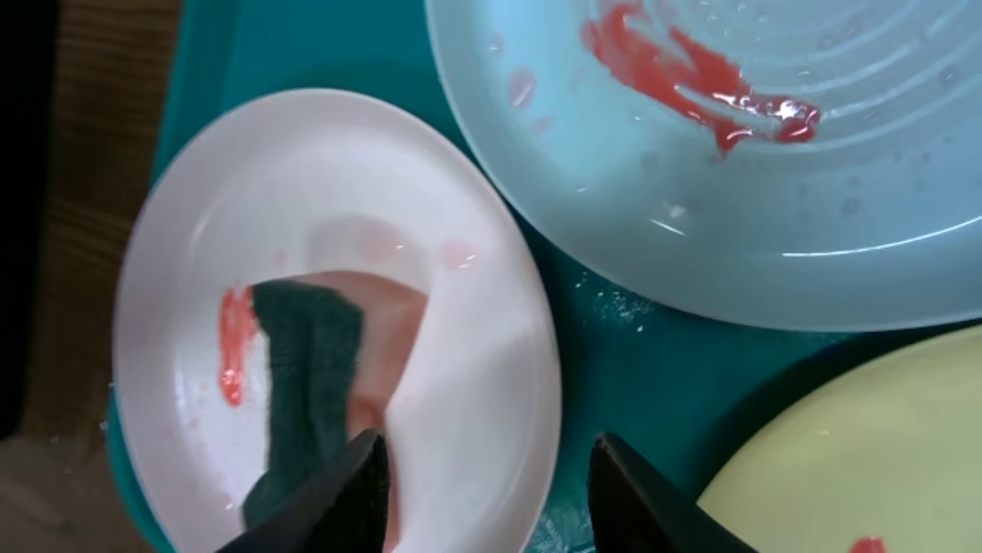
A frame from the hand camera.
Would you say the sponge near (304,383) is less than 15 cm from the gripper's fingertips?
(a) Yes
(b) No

a

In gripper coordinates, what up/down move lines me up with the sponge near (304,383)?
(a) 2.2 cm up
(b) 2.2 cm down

b

